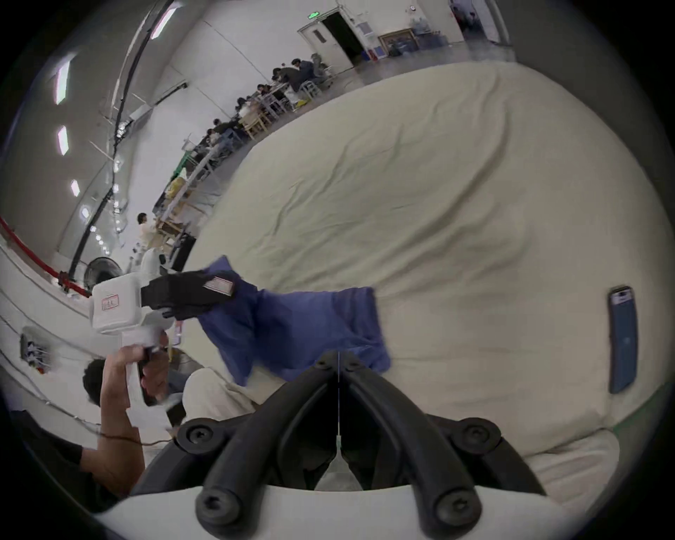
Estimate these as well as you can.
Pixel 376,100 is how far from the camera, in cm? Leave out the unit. 63.0
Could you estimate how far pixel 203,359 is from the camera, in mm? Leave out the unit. 479
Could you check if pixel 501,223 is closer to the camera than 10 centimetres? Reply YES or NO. NO.
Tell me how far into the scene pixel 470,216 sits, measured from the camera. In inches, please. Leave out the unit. 10.5
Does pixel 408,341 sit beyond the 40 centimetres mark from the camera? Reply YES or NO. NO.
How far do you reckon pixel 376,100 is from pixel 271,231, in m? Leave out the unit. 0.701
